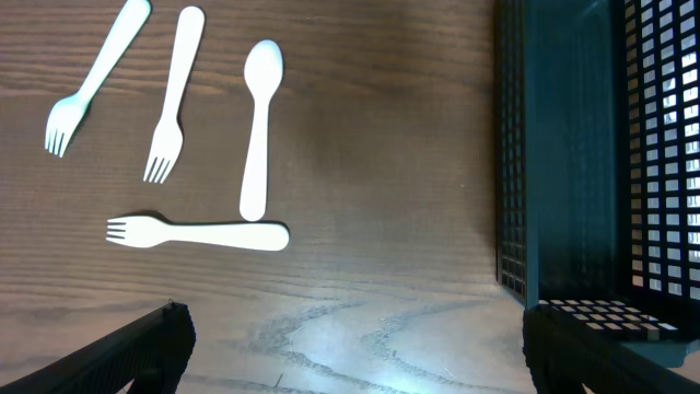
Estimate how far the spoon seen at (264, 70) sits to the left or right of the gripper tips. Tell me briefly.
About 3.0 inches left, I think.
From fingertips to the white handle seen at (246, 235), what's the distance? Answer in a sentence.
It's 9.0 inches.
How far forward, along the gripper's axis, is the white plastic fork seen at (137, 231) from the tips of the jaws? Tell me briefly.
7.5 inches forward.
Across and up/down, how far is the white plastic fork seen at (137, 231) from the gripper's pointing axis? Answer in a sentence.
To center the white plastic fork seen at (137, 231) on the tool axis, the gripper moves 7.3 inches left and 3.5 inches down.
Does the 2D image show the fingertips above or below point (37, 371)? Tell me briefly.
The fingertips appear above point (37, 371) in the 2D image.
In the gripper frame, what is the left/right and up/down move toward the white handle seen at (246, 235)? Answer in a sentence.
The sideways and vertical offset from the gripper's axis to the white handle seen at (246, 235) is 3.6 inches left and 3.6 inches down.
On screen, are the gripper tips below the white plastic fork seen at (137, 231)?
Yes.
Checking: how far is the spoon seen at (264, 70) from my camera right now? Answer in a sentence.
The spoon seen at (264, 70) sits about 12.3 inches away.
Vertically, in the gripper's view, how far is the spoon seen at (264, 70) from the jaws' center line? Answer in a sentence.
Go 1.4 inches up.
